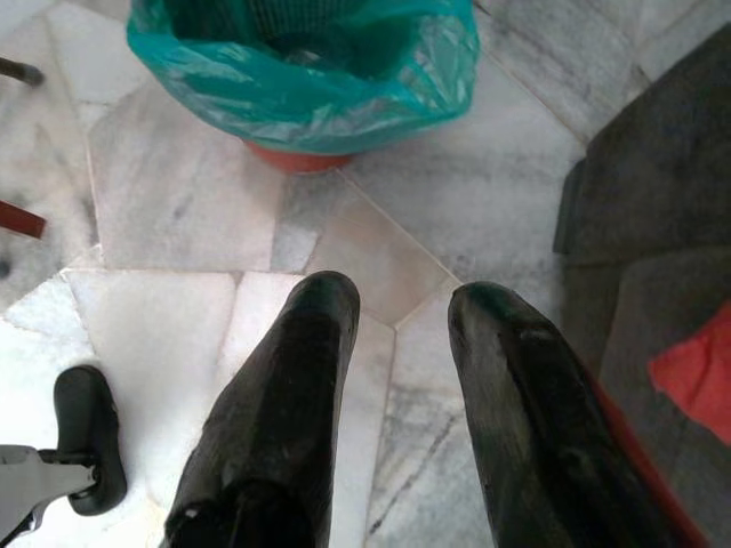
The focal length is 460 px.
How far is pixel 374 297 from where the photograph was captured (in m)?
0.666

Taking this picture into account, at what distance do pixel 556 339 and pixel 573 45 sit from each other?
0.799 meters

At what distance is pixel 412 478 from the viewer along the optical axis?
659mm

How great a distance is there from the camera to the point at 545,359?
0.215 feet

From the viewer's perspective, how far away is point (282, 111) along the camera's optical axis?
39.6 centimetres

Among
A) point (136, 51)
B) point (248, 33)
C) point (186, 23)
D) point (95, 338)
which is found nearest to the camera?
point (136, 51)

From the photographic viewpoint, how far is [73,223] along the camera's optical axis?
633mm

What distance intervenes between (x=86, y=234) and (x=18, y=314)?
13.8cm

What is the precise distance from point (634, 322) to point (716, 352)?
0.157 meters

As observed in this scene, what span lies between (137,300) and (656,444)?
0.617 metres

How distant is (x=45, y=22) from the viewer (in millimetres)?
646

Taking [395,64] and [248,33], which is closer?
[395,64]

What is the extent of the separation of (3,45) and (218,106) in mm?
485

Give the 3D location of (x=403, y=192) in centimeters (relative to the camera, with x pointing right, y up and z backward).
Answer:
(5.6, 11.5, -67.6)

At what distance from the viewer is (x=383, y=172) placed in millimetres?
675

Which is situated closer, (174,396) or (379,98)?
(379,98)

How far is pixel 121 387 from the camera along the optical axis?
2.052 ft

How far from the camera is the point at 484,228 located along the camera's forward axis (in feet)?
2.246

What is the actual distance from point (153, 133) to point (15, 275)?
27.0 centimetres

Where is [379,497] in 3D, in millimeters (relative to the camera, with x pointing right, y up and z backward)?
(20, -323, -654)

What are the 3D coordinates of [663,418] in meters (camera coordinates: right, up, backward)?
(0.231, -0.115, -0.356)

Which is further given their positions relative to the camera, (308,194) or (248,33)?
(308,194)

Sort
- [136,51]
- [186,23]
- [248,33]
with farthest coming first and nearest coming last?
[248,33], [186,23], [136,51]
